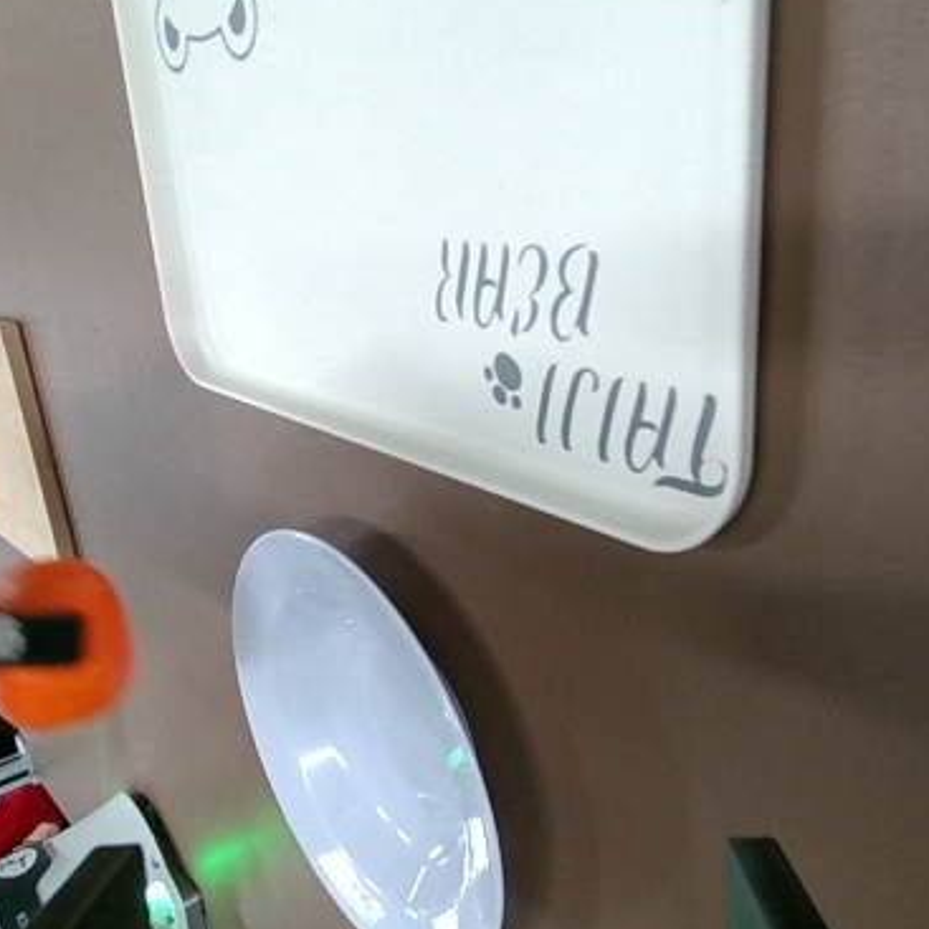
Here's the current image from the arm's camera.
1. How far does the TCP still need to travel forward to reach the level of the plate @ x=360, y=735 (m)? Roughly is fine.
approx. 0.32 metres
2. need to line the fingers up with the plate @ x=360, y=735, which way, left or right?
left
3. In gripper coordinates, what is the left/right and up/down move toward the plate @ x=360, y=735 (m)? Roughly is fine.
0.06 metres to the left; 0.10 metres down
